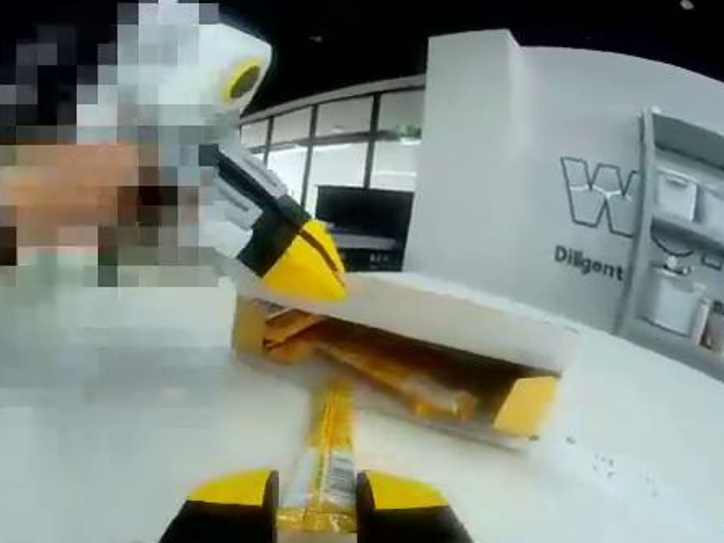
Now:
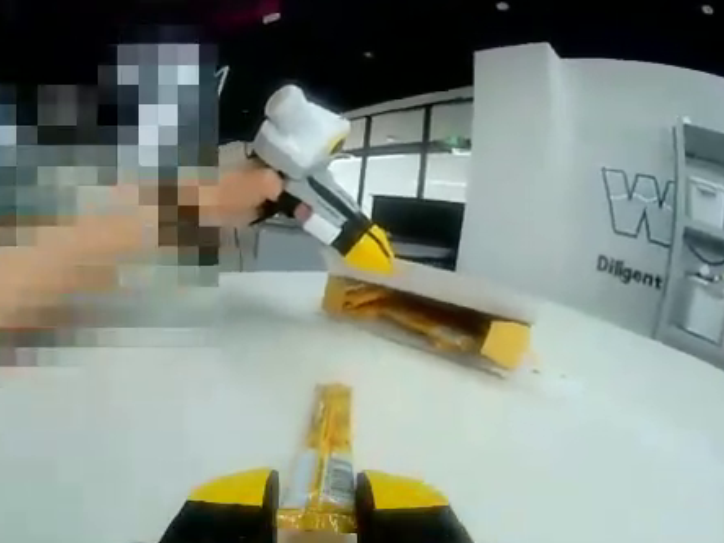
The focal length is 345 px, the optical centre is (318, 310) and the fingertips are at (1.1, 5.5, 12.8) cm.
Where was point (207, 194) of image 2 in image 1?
[11, 186]
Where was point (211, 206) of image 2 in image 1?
[17, 206]
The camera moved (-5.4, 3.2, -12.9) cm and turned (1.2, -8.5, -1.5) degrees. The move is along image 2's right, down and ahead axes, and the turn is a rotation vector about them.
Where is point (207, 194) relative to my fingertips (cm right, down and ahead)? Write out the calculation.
Match in image 1: (11, 186)
Lens distortion: too large to triangulate
Depth: about 29.9 cm
Right of the camera: about -10.4 cm
Down from the camera: about -10.9 cm
Offset = (right, down, depth) - fingertips = (-10.4, -10.9, 29.9) - (1.1, 5.5, 12.8) = (-11.5, -16.4, 17.1) cm
Would the fingertips close on that exact spot? no
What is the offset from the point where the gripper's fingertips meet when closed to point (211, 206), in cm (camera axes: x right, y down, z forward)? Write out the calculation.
Match in image 1: (17, 206)
Lens distortion: too large to triangulate
Depth: about 30.5 cm
Right of the camera: about -10.2 cm
Down from the camera: about -9.9 cm
Offset = (right, down, depth) - fingertips = (-10.2, -9.9, 30.5) - (1.1, 5.5, 12.8) = (-11.3, -15.4, 17.7) cm
Would the fingertips close on that exact spot? no
